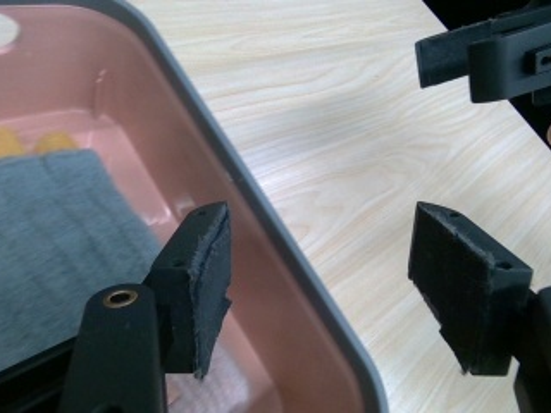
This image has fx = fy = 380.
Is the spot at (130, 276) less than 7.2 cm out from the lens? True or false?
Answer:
False
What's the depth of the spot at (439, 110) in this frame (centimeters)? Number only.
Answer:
45.3
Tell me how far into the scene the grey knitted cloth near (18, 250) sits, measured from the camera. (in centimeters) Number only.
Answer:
14.9
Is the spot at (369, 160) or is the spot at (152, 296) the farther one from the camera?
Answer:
spot at (369, 160)
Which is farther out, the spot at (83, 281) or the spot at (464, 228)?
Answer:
spot at (83, 281)
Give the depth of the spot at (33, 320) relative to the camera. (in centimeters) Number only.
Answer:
13.2
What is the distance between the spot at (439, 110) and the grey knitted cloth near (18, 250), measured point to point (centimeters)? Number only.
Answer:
45.1
